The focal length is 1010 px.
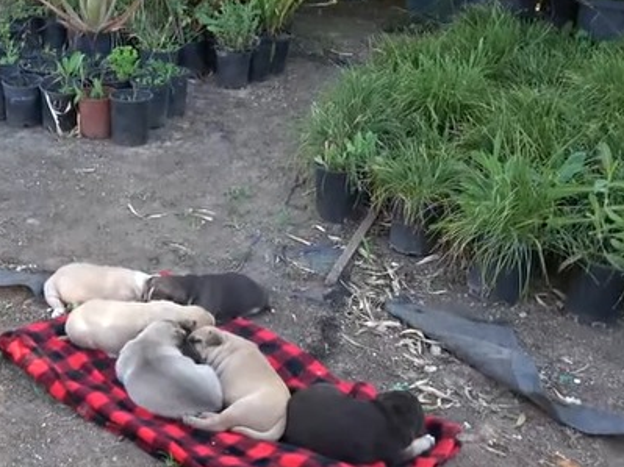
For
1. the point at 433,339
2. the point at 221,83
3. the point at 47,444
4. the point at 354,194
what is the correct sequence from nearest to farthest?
the point at 47,444 < the point at 433,339 < the point at 354,194 < the point at 221,83

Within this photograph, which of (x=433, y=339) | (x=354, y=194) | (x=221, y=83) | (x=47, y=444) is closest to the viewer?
(x=47, y=444)

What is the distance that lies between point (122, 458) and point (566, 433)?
1.33 meters

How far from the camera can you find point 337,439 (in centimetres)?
272

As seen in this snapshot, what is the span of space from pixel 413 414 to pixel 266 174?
83.8 inches

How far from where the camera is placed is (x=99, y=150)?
192 inches

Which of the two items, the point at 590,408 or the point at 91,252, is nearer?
the point at 590,408

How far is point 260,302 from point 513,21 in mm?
2884

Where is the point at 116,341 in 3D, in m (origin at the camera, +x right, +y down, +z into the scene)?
(-0.60, 0.33, 3.05)

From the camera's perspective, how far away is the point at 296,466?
2.66 meters

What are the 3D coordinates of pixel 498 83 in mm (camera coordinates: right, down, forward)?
(862, -702, 4916)

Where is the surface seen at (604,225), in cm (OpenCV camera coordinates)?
(99, -2, 362)

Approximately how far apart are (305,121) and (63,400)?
2.26 m

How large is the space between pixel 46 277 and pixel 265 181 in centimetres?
137

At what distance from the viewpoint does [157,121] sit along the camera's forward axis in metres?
5.15

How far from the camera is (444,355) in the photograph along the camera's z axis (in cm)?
344

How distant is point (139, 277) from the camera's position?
3360mm

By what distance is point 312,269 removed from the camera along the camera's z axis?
3.87 metres

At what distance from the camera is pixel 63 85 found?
5.03 m

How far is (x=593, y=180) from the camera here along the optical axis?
151 inches

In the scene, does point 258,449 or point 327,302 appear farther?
point 327,302

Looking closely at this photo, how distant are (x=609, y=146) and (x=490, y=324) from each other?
96 centimetres

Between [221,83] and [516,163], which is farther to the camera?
[221,83]
